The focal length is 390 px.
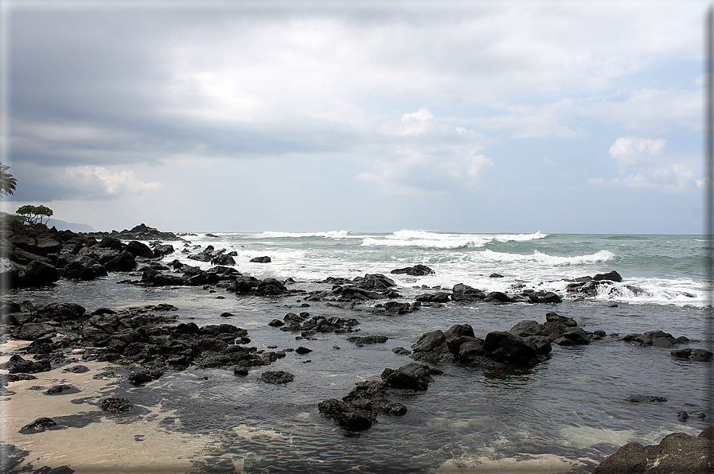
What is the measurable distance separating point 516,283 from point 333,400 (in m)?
14.7

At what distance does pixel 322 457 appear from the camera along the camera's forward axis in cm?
464

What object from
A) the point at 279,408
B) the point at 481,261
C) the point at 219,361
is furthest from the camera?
the point at 481,261

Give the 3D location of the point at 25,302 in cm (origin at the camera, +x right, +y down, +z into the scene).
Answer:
(-1057, 210, 1249)

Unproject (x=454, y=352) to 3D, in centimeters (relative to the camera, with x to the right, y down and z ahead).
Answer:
(214, 253, 855)

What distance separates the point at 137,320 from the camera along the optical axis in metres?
11.1

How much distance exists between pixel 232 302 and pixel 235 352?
7.06 meters

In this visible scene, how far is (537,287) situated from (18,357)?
17.9 meters

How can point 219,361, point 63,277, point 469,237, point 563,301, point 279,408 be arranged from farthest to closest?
point 469,237 → point 63,277 → point 563,301 → point 219,361 → point 279,408

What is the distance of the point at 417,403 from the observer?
20.2 ft

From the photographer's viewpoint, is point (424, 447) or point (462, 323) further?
point (462, 323)

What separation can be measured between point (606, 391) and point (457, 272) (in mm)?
16350

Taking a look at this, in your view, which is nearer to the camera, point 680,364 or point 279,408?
point 279,408

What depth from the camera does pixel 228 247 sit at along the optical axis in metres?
43.0

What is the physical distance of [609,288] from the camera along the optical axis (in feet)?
53.3

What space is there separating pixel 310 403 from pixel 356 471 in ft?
6.21

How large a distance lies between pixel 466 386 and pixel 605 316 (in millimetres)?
8613

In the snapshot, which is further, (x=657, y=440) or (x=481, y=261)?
(x=481, y=261)

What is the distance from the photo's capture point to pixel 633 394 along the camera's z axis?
262 inches

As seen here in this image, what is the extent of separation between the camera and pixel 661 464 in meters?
3.73

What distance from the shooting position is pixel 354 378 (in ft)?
23.8

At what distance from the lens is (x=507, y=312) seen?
43.8ft

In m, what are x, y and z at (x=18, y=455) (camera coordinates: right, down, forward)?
(-3.94, 2.54, 4.56)
